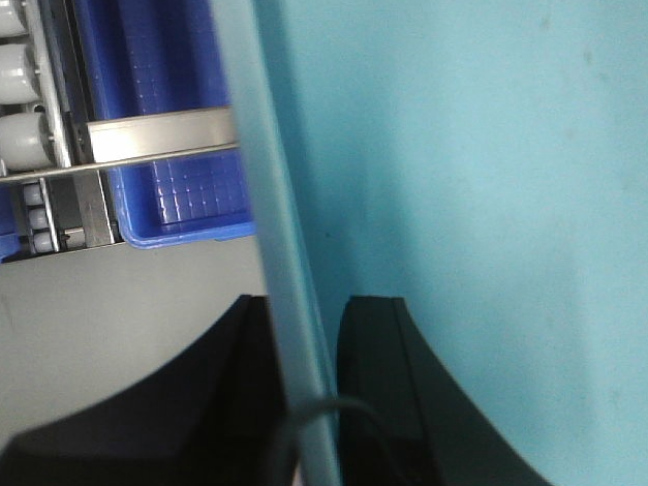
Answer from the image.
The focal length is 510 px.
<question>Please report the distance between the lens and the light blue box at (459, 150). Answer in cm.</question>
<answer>15.7 cm</answer>
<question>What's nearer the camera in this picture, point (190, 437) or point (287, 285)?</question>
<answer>Point (190, 437)</answer>
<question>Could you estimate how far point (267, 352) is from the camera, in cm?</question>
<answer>9.3 cm</answer>
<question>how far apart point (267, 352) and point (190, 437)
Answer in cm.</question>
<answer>3.2 cm</answer>
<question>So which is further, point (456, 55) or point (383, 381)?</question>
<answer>Point (456, 55)</answer>
